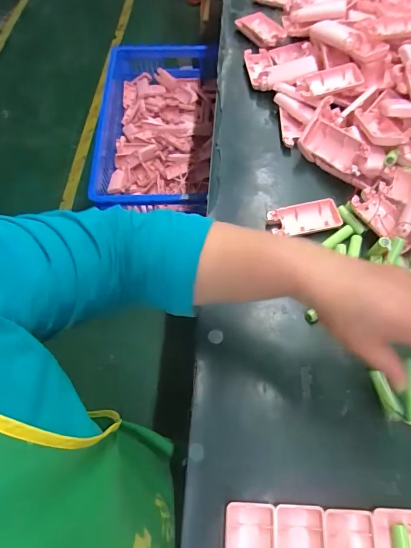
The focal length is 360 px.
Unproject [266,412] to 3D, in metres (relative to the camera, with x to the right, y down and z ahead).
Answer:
(0.069, 0.154, 0.397)

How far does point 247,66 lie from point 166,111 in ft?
2.427

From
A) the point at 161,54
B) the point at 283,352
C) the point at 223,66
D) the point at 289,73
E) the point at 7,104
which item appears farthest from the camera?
the point at 7,104

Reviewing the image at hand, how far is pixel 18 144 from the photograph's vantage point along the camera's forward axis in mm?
1898

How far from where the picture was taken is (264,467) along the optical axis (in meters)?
0.367

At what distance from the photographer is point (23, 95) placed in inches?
75.10

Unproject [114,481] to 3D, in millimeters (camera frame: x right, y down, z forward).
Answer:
(-68, 157, 272)

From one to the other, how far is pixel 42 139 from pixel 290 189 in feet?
5.687

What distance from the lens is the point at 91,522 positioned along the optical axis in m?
0.236

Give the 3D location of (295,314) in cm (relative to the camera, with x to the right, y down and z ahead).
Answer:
(11.1, 5.0, 43.6)

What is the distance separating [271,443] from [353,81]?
521 millimetres

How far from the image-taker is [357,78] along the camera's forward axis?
1.781 ft

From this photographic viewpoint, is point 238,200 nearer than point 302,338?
No

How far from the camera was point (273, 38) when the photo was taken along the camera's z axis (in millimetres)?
647

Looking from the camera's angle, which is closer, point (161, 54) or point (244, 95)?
point (244, 95)

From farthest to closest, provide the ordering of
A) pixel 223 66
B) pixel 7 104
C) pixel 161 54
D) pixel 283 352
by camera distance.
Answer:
pixel 7 104 > pixel 161 54 > pixel 223 66 > pixel 283 352

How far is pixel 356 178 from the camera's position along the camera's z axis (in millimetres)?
498

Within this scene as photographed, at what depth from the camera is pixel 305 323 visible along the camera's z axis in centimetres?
43.0

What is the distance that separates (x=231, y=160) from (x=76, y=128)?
153.4 cm

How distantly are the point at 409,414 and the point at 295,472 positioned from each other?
0.142 m

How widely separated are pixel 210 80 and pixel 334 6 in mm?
754

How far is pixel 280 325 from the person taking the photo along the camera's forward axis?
0.432m

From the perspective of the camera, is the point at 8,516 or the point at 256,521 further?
the point at 256,521
